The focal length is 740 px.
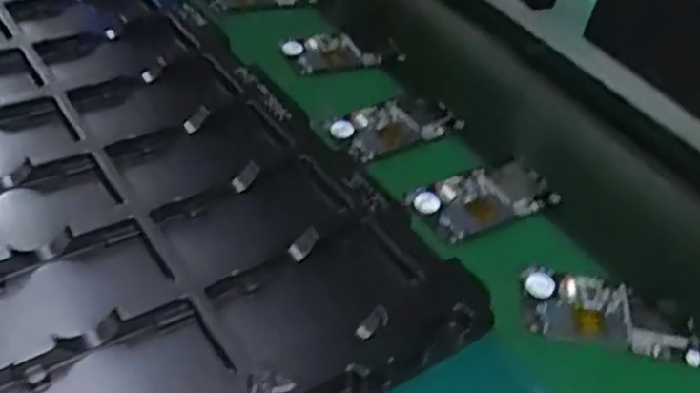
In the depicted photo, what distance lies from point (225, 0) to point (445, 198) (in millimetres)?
372

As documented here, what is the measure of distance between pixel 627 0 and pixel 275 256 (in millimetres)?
436

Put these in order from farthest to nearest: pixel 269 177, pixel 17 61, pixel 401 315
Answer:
pixel 17 61 > pixel 269 177 > pixel 401 315

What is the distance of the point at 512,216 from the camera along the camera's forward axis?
607mm

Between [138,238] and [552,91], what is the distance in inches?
20.03

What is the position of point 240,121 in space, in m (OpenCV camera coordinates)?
(-0.090, -0.062, 0.612)

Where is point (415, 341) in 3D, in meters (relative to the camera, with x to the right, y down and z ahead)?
(0.042, 0.093, 0.471)

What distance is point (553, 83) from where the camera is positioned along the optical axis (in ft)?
2.713

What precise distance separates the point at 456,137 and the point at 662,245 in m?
0.272

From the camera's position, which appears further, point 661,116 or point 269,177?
point 661,116

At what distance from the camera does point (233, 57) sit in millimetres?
699

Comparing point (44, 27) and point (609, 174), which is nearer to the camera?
point (44, 27)

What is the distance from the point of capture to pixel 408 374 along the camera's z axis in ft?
1.524

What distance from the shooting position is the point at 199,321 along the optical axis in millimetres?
471

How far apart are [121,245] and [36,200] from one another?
9.0 centimetres

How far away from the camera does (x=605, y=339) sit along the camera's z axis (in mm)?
515

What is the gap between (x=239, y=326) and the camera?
47.3cm

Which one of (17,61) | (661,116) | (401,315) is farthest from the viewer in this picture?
(661,116)

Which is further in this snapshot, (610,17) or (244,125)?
(610,17)

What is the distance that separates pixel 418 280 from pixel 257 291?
10.9cm

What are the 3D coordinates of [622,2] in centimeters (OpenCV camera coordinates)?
(26.1, -18.6, 71.0)

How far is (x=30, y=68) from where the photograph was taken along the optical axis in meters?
0.661

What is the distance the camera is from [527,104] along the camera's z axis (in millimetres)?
843
